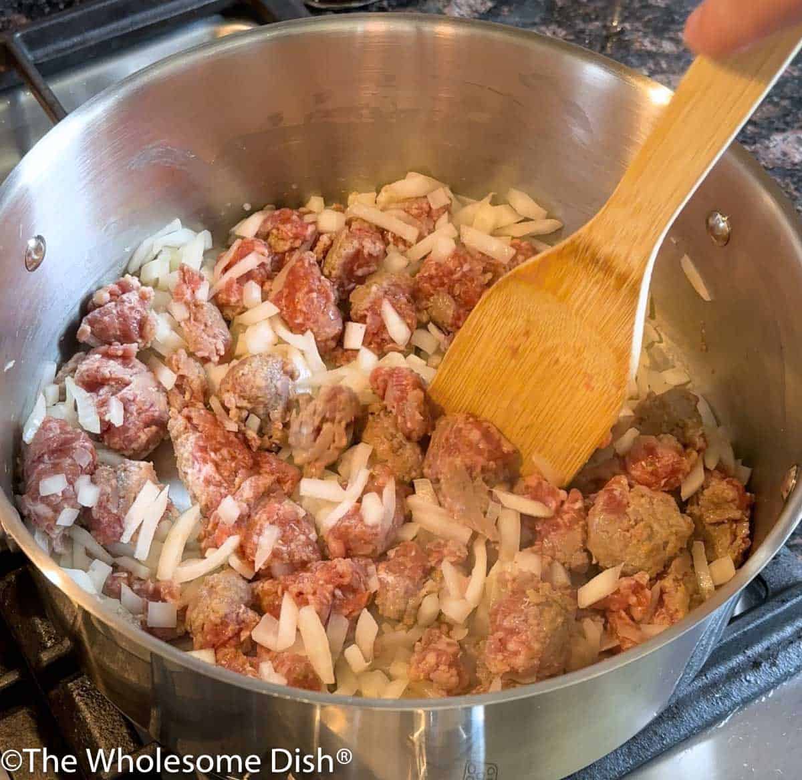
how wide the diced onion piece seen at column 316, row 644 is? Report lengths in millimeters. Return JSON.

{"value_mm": 8}

